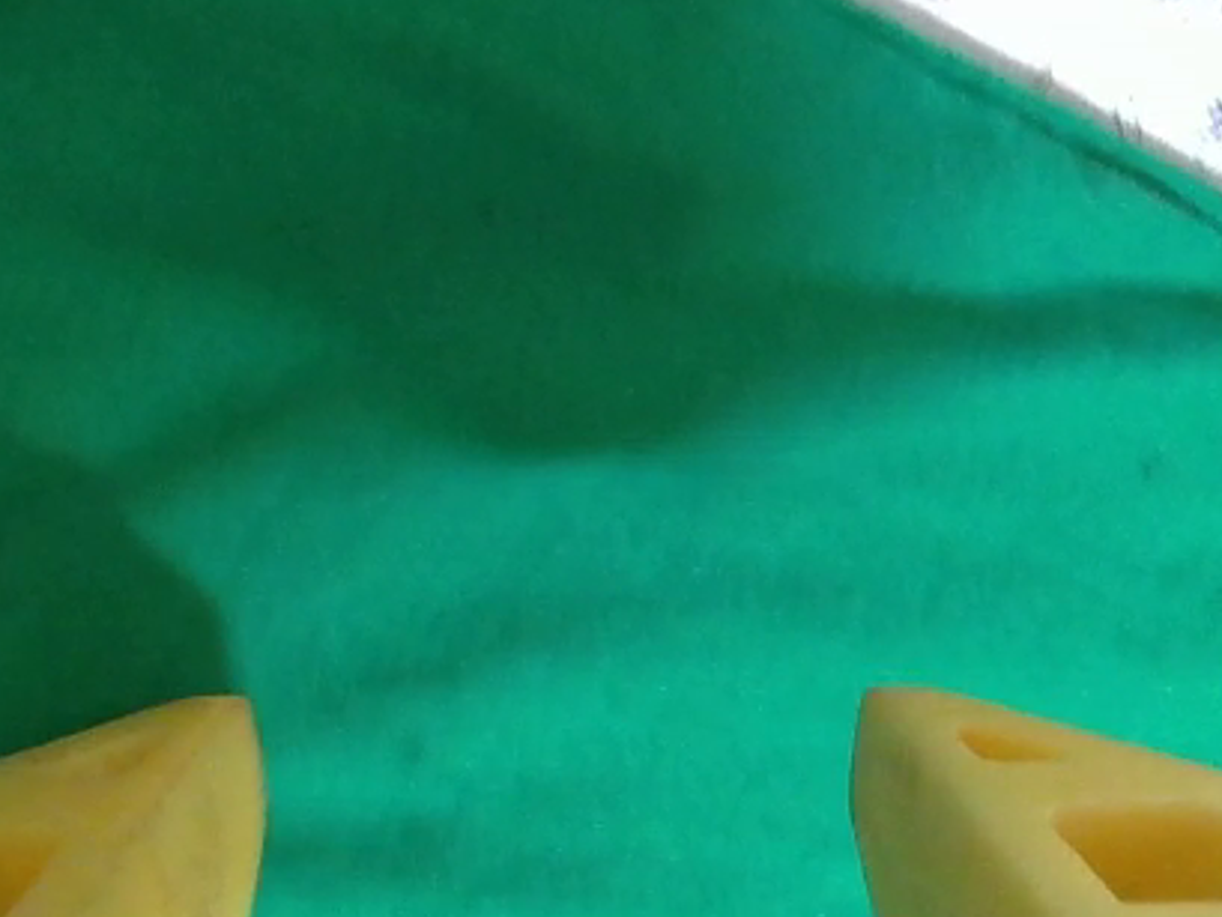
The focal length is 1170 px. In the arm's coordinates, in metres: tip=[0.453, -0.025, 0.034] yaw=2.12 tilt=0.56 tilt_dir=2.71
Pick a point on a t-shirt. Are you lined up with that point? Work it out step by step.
T-shirt: pixel (470, 350)
Going straight down, the gripper lands at: (485, 676)
Gap right in the picture ≈ 0.000 m
Gap up in the picture ≈ 0.031 m
Picture right, in the arm's axes = (cos(yaw), sin(yaw)) = (cos(2.12), sin(2.12)) = (-0.522, 0.853)
Picture up, in the arm's axes = (-sin(yaw), cos(yaw)) = (-0.853, -0.522)
Move = gap right · picture right + gap up · picture up = 0.000 · (-0.522, 0.853) + 0.031 · (-0.853, -0.522) = (-0.026, -0.016) m
New position = tip + move = (0.453, -0.025) + (-0.026, -0.016) = (0.427, -0.041) m
Length of the move = √((-0.026)² + (-0.016)²) = 0.031 m
Lined up (within 0.02 m)? 0.031 ≥ 0.02, so no
